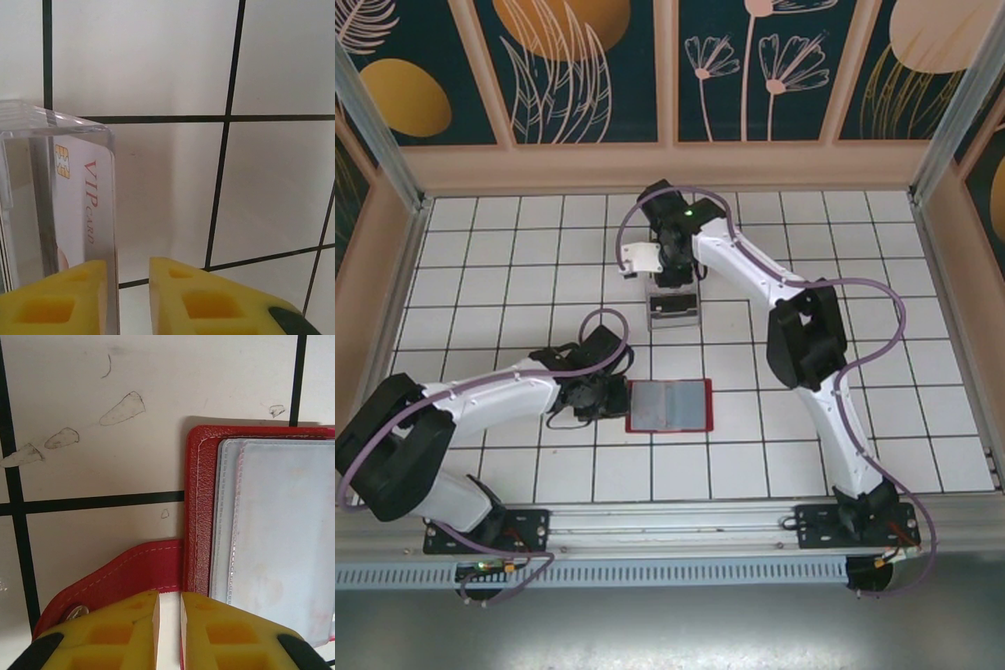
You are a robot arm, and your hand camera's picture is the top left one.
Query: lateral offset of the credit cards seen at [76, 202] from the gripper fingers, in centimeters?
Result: 1.8 centimeters to the left to line up with the credit cards seen at [76, 202].
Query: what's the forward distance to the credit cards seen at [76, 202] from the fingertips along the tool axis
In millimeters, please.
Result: About 25 millimeters.
